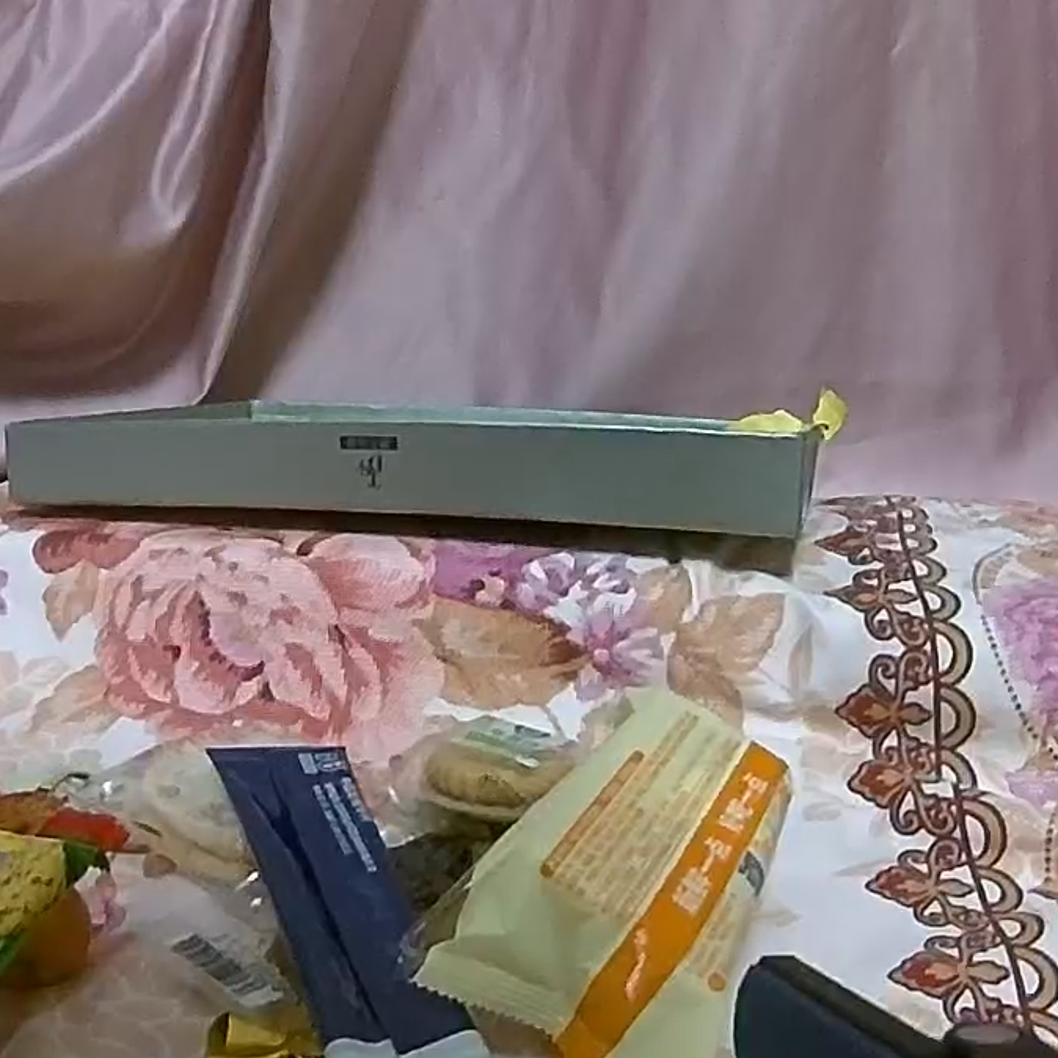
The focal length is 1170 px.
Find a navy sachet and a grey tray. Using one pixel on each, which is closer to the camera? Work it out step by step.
Navy sachet: pixel (349, 930), depth ≈ 28.5 cm
Grey tray: pixel (412, 466), depth ≈ 43.4 cm
Comparison: 28.5 < 43.4
Answer: navy sachet
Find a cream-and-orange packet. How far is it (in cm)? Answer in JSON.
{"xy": [641, 897], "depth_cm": 25.7}
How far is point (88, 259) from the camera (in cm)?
59.9
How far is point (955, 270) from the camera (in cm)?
63.7
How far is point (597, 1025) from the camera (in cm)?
25.6
